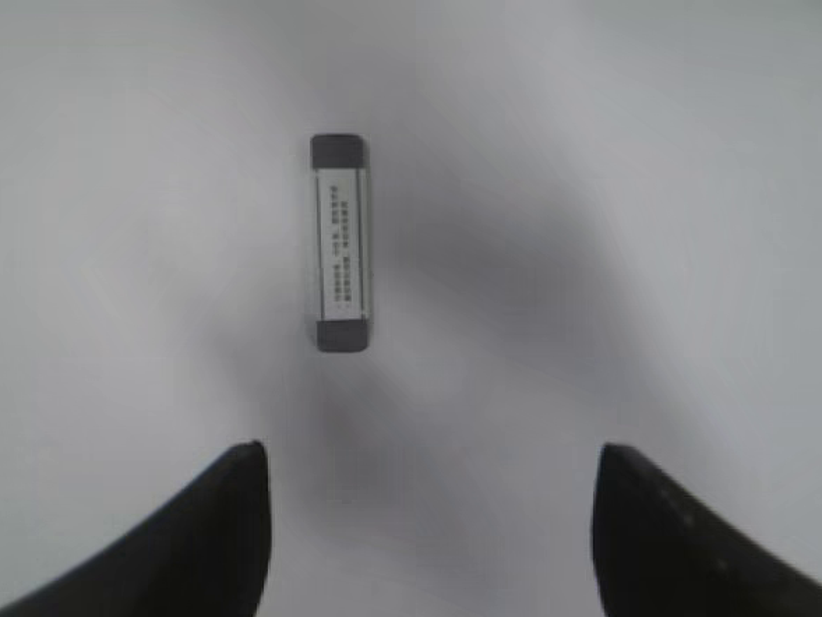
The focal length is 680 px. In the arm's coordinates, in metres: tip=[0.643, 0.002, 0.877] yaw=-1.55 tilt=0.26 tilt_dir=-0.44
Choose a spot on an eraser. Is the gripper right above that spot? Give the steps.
Eraser: at (341, 244)
Where the gripper would land: (390, 380)
Gap right in the image ~ -0.015 m
Gap up in the image ~ 0.042 m
Image right, in the arm's axes = (cos(yaw), sin(yaw)) = (cos(-1.55), sin(-1.55)) = (0.021, -1.000)
Image up, in the arm's axes = (-sin(yaw), cos(yaw)) = (1.000, 0.021)
Move = gap right * image right + gap up * image up = -0.015 * (0.021, -1.000) + 0.042 * (1.000, 0.021) = (0.042, 0.016) m
New position = tip + move = (0.643, 0.002) + (0.042, 0.016) = (0.685, 0.018) m
Distance to move = sqrt(0.042**2 + 0.016**2) = 0.045 m
Lined up (within 0.02 m)? 0.045 >= 0.02, so no
